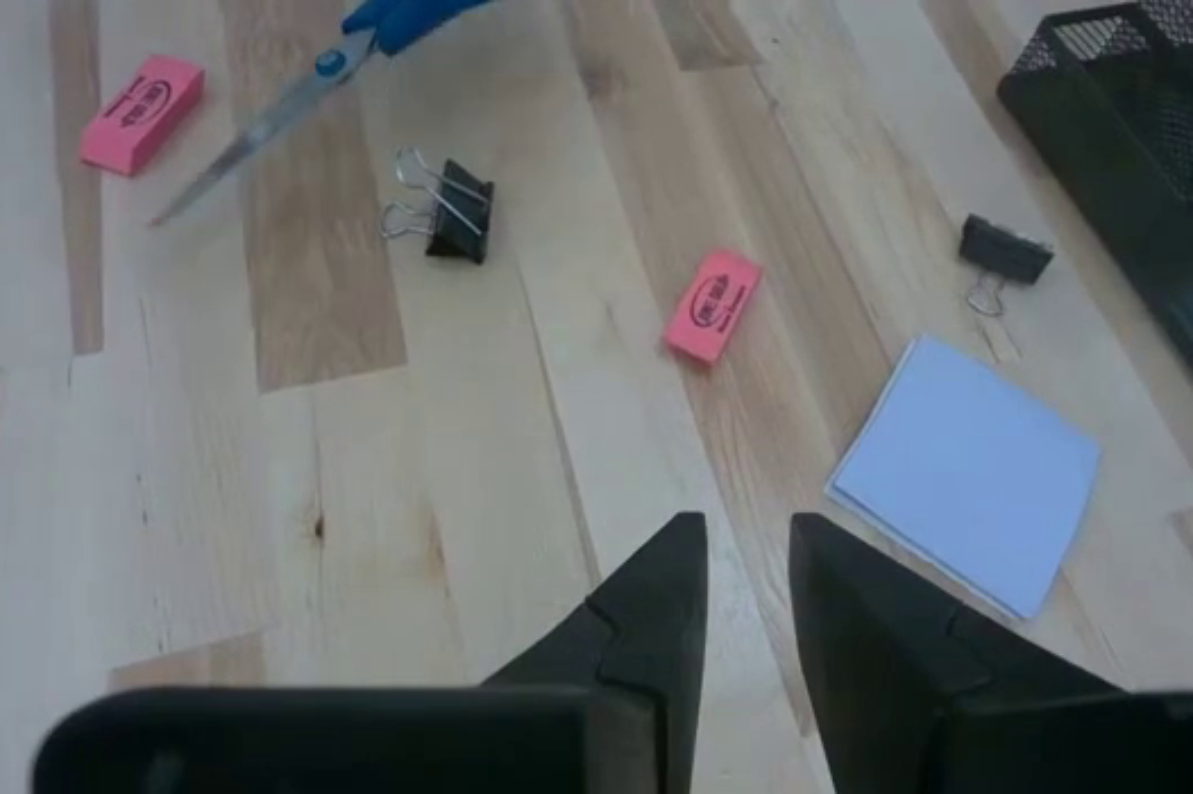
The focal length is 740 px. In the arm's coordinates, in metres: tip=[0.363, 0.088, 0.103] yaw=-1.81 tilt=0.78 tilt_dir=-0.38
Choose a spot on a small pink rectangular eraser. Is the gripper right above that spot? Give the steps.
Small pink rectangular eraser: pixel (144, 114)
Going straight down, the gripper lands at: (659, 636)
Error right in the image ≈ -0.188 m
Error up in the image ≈ 0.174 m
Image right, in the arm's axes = (cos(yaw), sin(yaw)) = (cos(-1.81), sin(-1.81)) = (-0.237, -0.972)
Image up, in the arm's axes = (-sin(yaw), cos(yaw)) = (0.972, -0.237)
Move = error right * image right + error up * image up = -0.188 * (-0.237, -0.972) + 0.174 * (0.972, -0.237) = (0.214, 0.141) m
Target = tip + move = (0.363, 0.088) + (0.214, 0.141) = (0.577, 0.229) m
Length of the move = sqrt(0.214^2 + 0.141^2) = 0.256 m
Lined up (within 0.02 m)? 0.256 >= 0.02, so no
